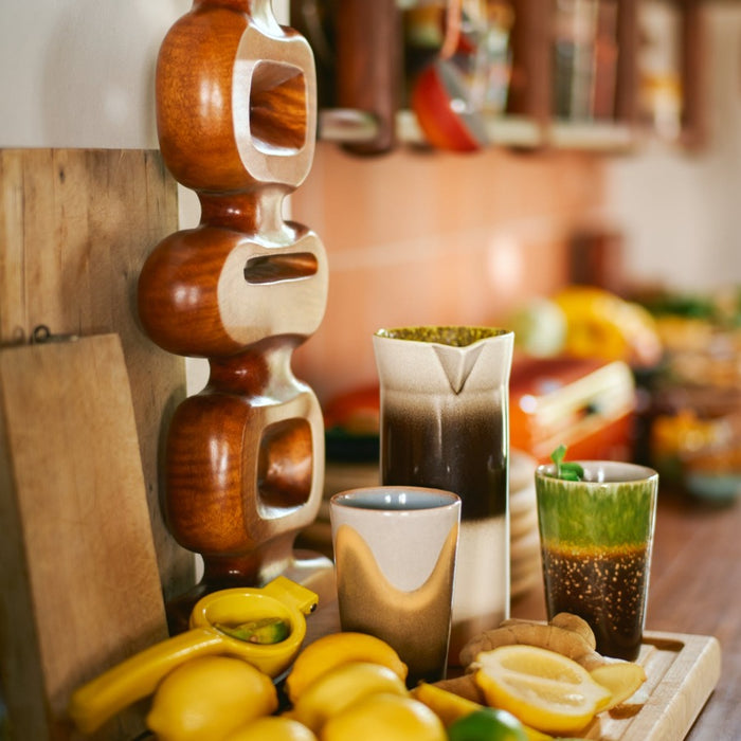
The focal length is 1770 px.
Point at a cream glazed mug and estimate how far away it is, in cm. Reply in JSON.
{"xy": [399, 571], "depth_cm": 100.8}
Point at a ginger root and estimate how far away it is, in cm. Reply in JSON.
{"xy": [540, 636], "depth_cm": 103.0}
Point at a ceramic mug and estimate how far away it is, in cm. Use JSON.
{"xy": [599, 547], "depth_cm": 107.2}
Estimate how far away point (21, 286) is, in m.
0.980
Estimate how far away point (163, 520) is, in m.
1.110
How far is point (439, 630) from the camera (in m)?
1.030
